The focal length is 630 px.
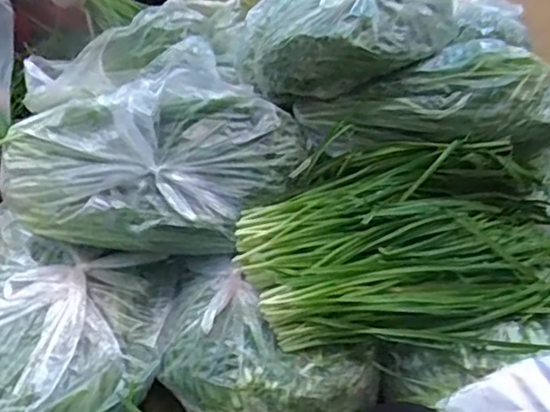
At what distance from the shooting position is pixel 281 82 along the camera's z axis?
1.007 meters

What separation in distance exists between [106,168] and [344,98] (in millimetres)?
383

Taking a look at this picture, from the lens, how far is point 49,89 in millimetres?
1379

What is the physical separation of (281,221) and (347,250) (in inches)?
4.04

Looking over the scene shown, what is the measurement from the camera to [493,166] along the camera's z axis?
3.082 feet

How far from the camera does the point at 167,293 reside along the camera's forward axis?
954 mm

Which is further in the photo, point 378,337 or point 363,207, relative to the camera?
point 363,207

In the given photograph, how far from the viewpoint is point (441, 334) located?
32.13 inches

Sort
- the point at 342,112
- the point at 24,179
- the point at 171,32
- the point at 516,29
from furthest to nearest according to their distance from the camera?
the point at 171,32 → the point at 516,29 → the point at 342,112 → the point at 24,179

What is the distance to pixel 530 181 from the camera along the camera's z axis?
963 mm

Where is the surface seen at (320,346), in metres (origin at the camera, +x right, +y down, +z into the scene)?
(0.060, 0.183, 0.822)

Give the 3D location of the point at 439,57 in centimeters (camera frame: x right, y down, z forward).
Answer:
(26.0, -23.5, 99.3)

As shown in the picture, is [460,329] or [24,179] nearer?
[460,329]

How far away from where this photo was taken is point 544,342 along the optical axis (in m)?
0.814

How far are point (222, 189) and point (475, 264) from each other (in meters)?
0.377

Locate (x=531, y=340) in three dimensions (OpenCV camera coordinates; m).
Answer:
(0.335, 0.176, 0.817)

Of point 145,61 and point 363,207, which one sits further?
point 145,61

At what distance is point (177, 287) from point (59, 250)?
0.603ft

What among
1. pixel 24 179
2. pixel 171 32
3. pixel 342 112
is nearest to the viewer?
pixel 24 179

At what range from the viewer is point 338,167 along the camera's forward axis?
3.238ft

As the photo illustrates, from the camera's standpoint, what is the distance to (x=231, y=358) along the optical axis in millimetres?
802

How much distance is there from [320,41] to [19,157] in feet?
1.551

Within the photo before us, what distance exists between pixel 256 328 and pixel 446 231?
0.307 m
